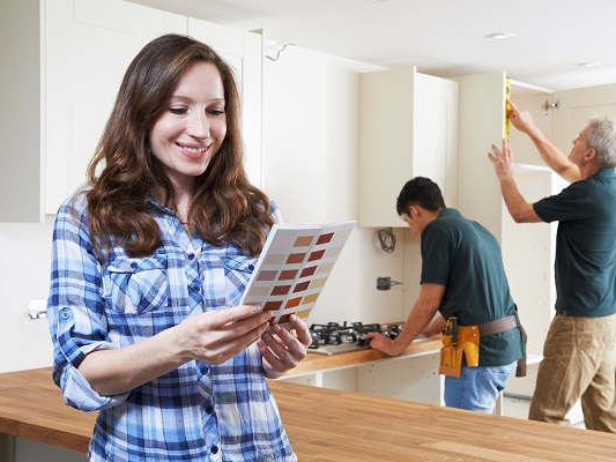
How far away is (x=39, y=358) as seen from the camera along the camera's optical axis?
3.47 m

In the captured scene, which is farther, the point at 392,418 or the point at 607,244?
the point at 607,244

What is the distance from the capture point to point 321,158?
4.73 metres

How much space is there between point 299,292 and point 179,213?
265mm

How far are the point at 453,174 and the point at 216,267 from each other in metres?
3.71

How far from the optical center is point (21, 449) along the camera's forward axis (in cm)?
268

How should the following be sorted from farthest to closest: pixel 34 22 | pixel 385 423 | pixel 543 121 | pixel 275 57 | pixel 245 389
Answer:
pixel 543 121
pixel 275 57
pixel 34 22
pixel 385 423
pixel 245 389

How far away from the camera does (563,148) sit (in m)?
5.10

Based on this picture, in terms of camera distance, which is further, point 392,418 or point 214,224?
point 392,418

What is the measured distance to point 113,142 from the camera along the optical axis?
1464 mm

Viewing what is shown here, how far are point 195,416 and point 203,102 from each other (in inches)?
20.3

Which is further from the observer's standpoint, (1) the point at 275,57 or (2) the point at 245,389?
(1) the point at 275,57

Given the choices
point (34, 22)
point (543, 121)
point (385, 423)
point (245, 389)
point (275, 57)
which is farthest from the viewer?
point (543, 121)

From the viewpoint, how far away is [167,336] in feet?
4.17

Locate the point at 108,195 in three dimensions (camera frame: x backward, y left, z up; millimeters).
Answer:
(-1427, 326, 57)

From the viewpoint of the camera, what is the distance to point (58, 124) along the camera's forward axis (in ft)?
9.89

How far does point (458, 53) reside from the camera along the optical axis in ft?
15.0

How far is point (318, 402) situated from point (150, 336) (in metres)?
1.21

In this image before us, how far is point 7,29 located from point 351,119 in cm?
222

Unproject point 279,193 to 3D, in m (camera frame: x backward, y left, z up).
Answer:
(-4.50, 0.15, 0.19)

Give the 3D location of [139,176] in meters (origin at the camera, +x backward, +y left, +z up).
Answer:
(-1.45, 0.28, 0.09)

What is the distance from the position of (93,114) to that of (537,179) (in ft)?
10.4

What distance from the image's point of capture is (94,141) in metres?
3.14
